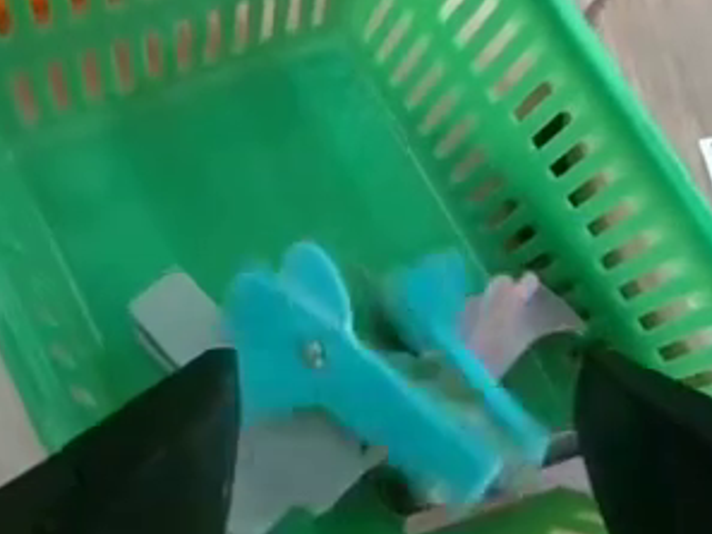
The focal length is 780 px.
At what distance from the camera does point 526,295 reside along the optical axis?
158mm

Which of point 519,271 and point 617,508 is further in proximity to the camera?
point 519,271

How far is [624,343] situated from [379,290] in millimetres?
53

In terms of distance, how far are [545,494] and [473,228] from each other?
0.201 ft

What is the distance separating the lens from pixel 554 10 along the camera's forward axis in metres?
0.143

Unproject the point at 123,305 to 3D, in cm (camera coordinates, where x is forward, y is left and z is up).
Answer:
(16.0, 4.8, -0.8)

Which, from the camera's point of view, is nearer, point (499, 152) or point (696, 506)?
point (696, 506)

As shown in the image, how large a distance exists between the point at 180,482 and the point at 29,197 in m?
0.103

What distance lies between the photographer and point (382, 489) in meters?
0.160

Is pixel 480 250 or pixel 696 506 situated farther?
pixel 480 250

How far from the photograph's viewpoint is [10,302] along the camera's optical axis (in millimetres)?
103

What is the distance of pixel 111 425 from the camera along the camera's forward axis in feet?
0.264

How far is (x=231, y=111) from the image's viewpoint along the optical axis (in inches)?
7.07

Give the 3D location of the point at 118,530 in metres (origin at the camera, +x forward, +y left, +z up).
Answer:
(0.064, 0.019, -0.022)

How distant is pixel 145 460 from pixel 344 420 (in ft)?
0.185

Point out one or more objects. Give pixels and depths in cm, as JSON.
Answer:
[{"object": "blue stapler remover", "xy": [367, 389], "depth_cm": 12.4}, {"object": "green basket", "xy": [571, 223], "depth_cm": 15.9}]

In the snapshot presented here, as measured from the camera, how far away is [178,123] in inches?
6.89

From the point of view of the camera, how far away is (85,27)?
0.485ft
